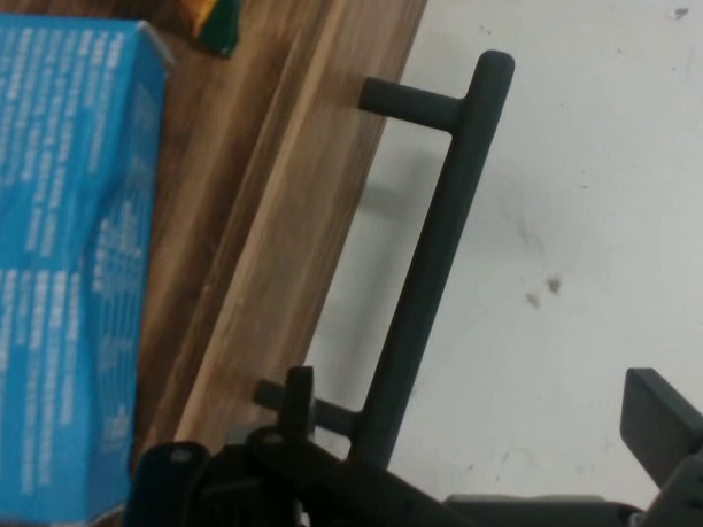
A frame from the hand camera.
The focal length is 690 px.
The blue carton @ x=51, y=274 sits 0.163 meters from the camera.
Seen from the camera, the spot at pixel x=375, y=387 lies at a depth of 0.251 meters.
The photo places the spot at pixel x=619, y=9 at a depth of 0.343 meters.
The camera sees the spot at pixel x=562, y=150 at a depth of 0.334 meters.
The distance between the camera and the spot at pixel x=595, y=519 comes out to 0.105 meters.
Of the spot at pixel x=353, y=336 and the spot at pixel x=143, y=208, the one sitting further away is the spot at pixel x=353, y=336.
